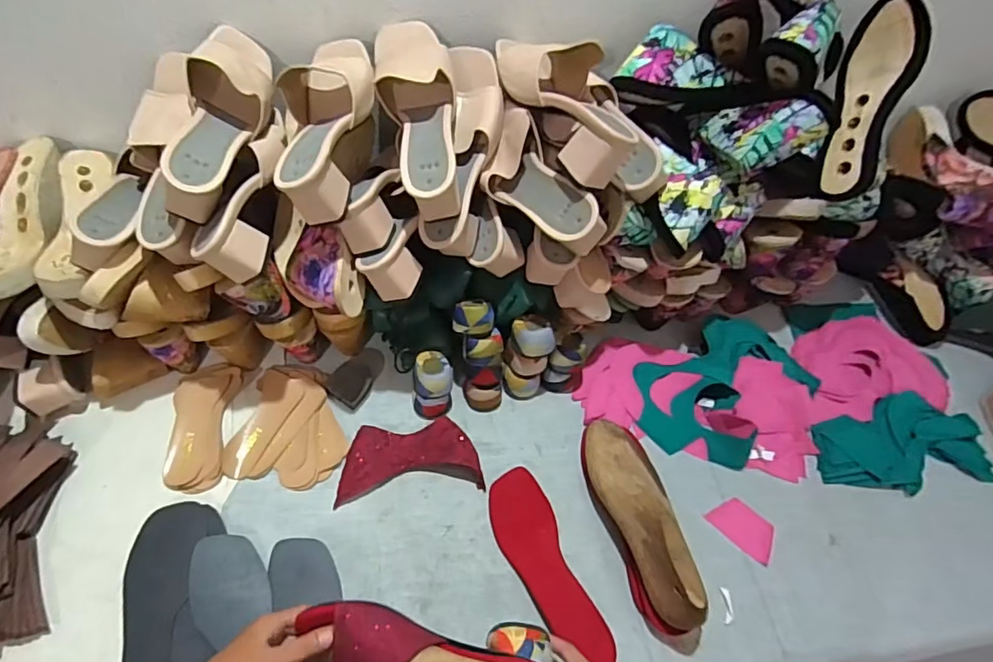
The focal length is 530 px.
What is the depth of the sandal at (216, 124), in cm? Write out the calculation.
Opposite edges: (243, 33), (192, 222)
Physical size: about 20.3 cm
Size in pixels = sqrt((243 - 192)^2 + (222 - 33)^2) = 196 px
Distance from the camera = focal length * physical size / size in pixels = 530 * 20.3 / 196 = 54.9 cm
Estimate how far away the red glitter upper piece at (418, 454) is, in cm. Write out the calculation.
Opposite edges: (336, 493), (483, 473)
Physical size: about 19.1 cm
Size in pixels = sqrt((483 - 336)^2 + (493 - 473)^2) = 148 px
Distance from the camera = focal length * physical size / size in pixels = 530 * 19.1 / 148 = 68.4 cm
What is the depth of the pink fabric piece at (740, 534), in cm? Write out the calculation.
Opposite edges: (708, 511), (770, 560)
Physical size: about 9.9 cm
Size in pixels = sqrt((770 - 708)^2 + (560 - 511)^2) = 79 px
Distance from the camera = focal length * physical size / size in pixels = 530 * 9.9 / 79 = 66.4 cm
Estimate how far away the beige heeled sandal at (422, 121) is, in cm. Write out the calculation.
Opposite edges: (406, 22), (432, 220)
Physical size: about 22.3 cm
Size in pixels = sqrt((432 - 406)^2 + (220 - 22)^2) = 200 px
Distance from the camera = focal length * physical size / size in pixels = 530 * 22.3 / 200 = 59.1 cm
